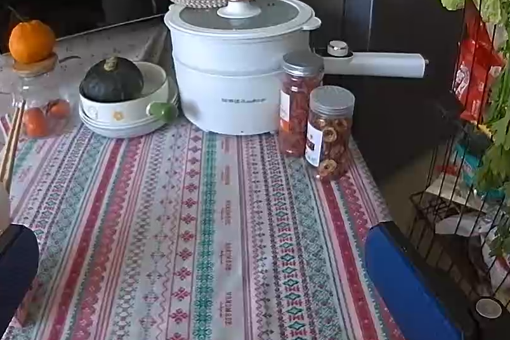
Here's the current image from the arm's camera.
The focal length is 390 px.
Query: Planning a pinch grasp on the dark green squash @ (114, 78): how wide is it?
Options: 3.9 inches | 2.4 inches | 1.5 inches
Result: 3.9 inches
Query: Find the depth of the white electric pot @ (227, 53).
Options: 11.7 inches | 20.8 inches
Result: 20.8 inches
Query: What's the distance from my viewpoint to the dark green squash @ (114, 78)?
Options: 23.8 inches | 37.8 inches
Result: 23.8 inches
